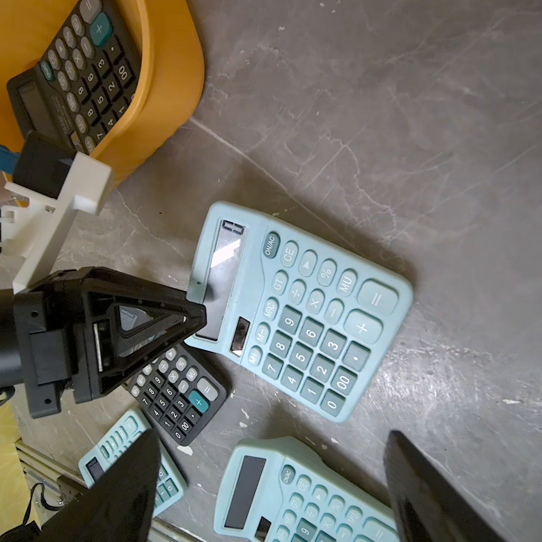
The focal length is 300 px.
the box at (172, 70) offset from gripper (L/R): 6 centimetres to the left
wrist frame vert delta from the gripper axis to the box at (172, 70): 11 centimetres up
jaw tips to the box at (172, 70) forward along the gripper's pointing direction: 17 centimetres
